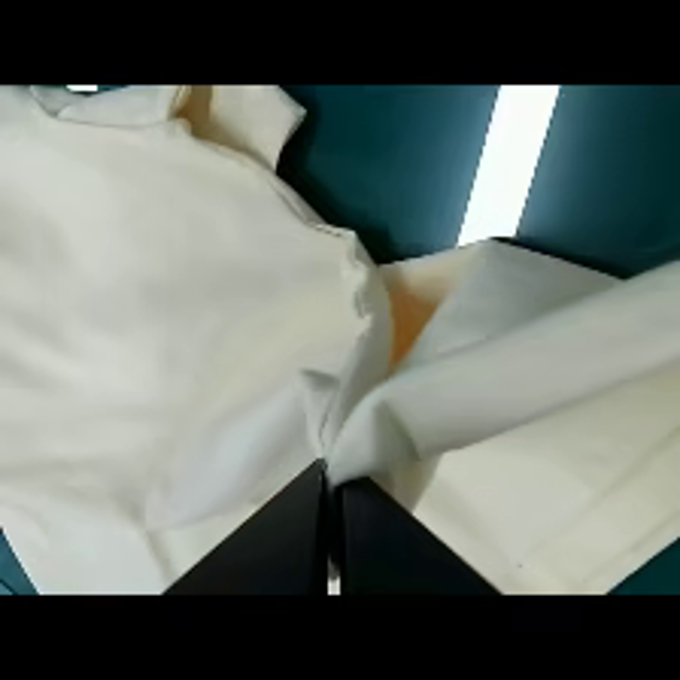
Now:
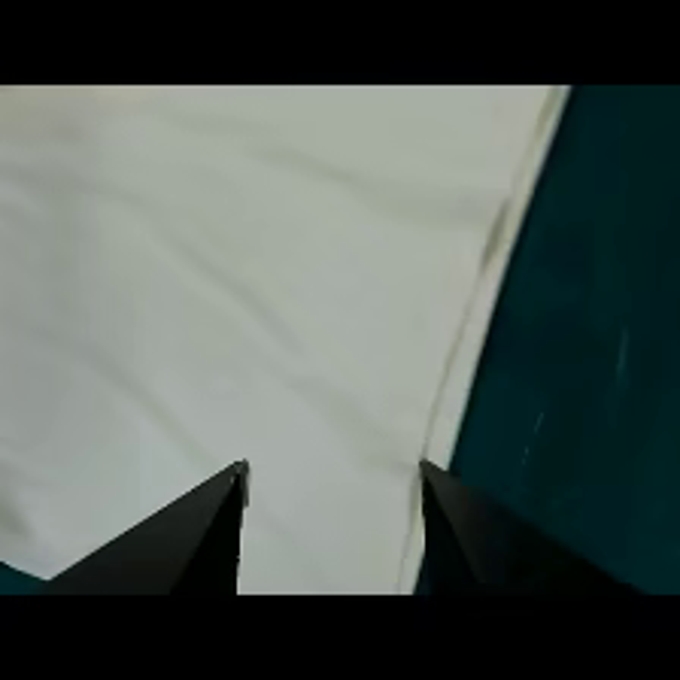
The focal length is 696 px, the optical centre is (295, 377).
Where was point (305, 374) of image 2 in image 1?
out of view
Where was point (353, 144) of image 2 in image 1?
out of view
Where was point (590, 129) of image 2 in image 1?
out of view
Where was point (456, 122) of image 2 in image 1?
out of view
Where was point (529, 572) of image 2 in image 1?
on the gripper
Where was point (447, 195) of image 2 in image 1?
out of view
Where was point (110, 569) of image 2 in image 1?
on the gripper
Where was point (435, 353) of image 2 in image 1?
out of view
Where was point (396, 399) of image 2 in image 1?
out of view
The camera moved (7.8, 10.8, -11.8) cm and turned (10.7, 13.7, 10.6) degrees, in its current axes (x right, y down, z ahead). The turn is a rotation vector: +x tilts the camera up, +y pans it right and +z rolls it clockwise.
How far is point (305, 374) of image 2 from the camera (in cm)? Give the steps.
Same point in image 1: out of view, so can't triangulate
Depth ~ 36.6 cm
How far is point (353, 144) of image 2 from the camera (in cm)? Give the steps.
Same point in image 1: out of view, so can't triangulate
Depth ~ 33.8 cm
